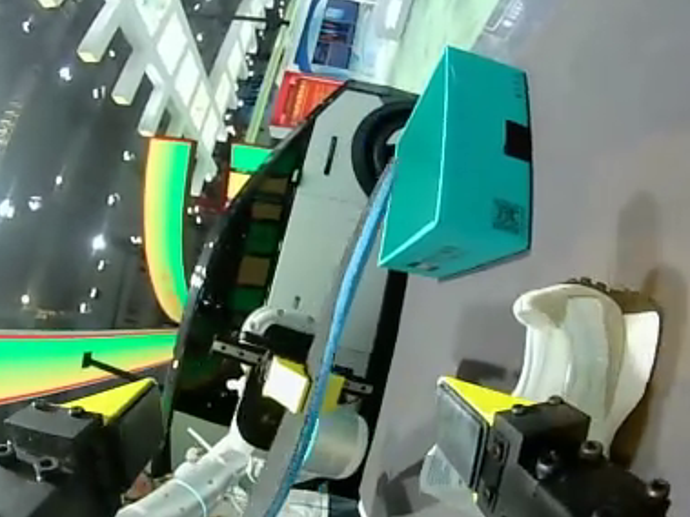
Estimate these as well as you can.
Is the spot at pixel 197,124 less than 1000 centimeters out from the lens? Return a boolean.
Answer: true
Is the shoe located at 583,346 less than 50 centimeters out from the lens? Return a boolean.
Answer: true
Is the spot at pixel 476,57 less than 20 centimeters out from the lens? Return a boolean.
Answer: false
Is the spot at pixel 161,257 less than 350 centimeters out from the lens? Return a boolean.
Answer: false
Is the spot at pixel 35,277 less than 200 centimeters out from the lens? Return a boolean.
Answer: false
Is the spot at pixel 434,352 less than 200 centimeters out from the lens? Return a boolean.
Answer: true
